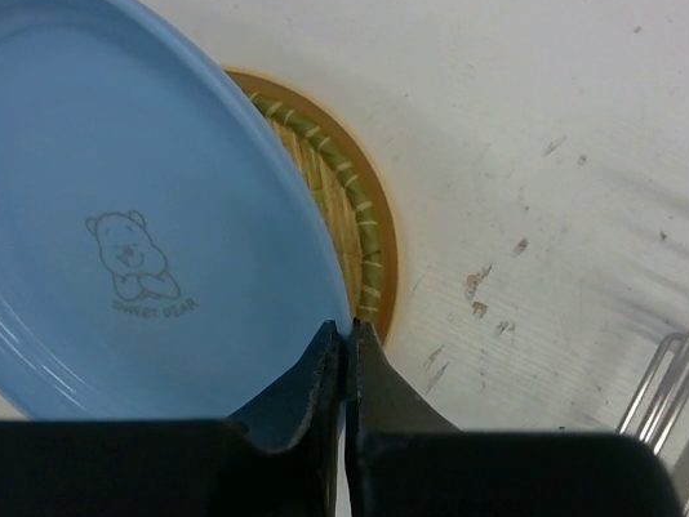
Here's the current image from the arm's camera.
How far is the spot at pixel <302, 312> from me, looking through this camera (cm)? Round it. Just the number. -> 16
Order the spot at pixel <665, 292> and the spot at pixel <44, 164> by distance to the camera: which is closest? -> spot at pixel <44, 164>
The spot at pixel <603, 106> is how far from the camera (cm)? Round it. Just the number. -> 25
